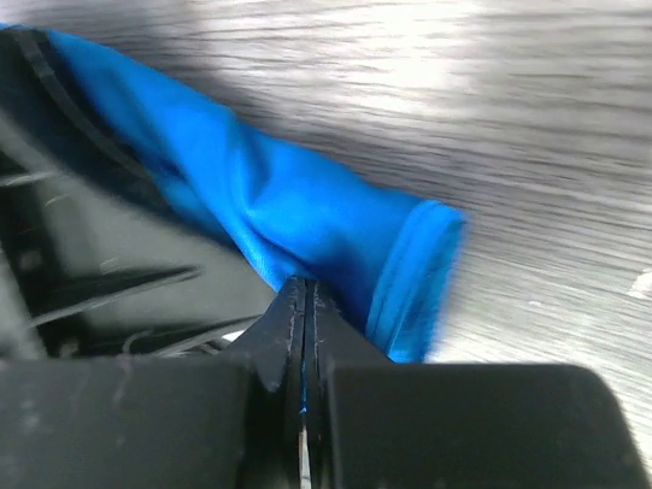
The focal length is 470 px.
Is the surface at (103, 77) or is the surface at (516, 122) the farther one from the camera? the surface at (103, 77)
Give the depth of the surface at (399, 251) relative to the camera. Give it in mm. roughly 111 mm
Say how far the surface at (399, 251) is from the surface at (103, 77). Give it in mm. roughly 110 mm
Depth reading at the surface at (616, 320)? Give it in mm. roughly 113 mm
What's the camera's distance to the surface at (370, 337)? Give it in mm. roughly 117 mm
camera to the surface at (90, 164) distance pls
Give it in mm. roughly 131 mm
